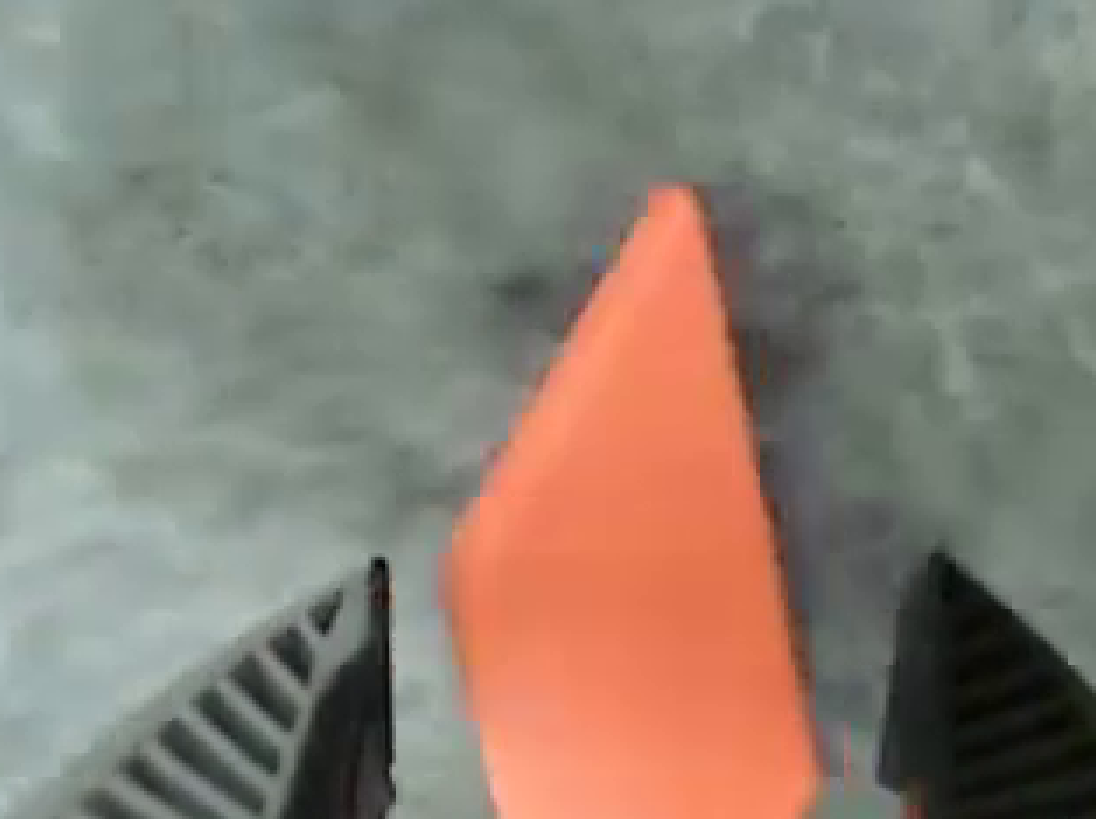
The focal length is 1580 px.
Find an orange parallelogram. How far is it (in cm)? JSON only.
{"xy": [632, 631], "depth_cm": 11.3}
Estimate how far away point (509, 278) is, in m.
0.12
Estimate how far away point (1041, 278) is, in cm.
12.1
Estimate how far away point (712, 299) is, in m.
0.11
